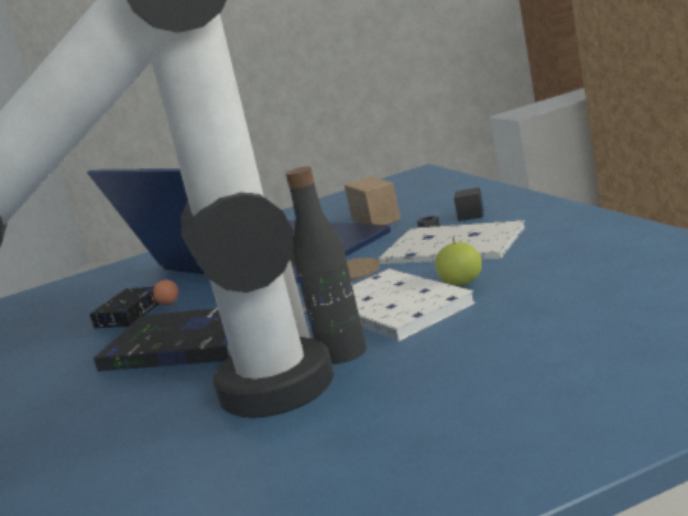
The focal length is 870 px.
* **the block at (372, 201) vs the book at (406, 302) nearer camera:** The book
* **the spot at (388, 296) depth from viewpoint:** 115 cm
* **additional distance the spot at (397, 261) beyond the spot at (205, 363):** 20 cm
* **farther from lens, the spot at (104, 276) or the spot at (261, 393):** The spot at (104, 276)
